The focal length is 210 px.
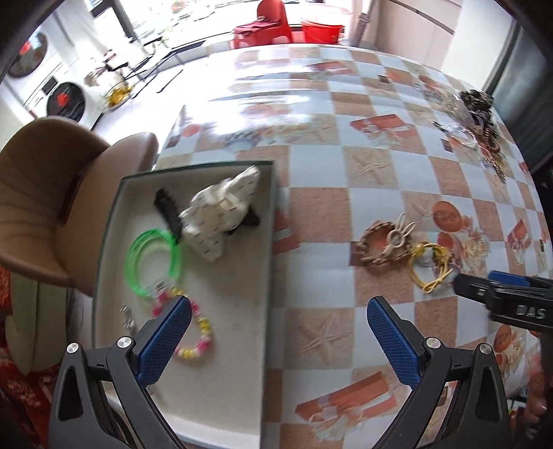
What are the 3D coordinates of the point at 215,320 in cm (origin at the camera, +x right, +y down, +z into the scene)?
(-6.3, 8.3, 19.2)

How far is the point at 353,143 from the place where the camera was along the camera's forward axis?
0.250 metres

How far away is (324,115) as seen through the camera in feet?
0.886

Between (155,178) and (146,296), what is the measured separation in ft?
0.471

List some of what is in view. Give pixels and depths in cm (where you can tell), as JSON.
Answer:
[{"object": "tan chair", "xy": [45, 193]}, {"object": "pink-and-yellow bead bracelet", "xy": [203, 336]}, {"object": "tray", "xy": [114, 220], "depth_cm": 21.7}]

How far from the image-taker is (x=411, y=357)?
60 millimetres

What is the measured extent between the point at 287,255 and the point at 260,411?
0.499ft

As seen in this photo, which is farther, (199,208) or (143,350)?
(199,208)

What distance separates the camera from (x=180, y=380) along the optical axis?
17.2 centimetres

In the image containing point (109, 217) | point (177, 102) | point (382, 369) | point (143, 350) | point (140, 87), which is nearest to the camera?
point (143, 350)

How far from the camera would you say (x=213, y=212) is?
17.2 cm

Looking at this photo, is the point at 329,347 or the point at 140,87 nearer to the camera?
the point at 329,347

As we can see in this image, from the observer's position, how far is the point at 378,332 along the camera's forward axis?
91 millimetres

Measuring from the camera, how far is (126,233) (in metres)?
0.234

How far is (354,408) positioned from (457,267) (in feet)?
0.647

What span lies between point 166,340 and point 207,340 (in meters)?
0.119

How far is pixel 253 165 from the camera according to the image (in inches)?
8.39

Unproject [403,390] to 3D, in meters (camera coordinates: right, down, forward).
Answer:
(0.132, 0.164, 0.152)
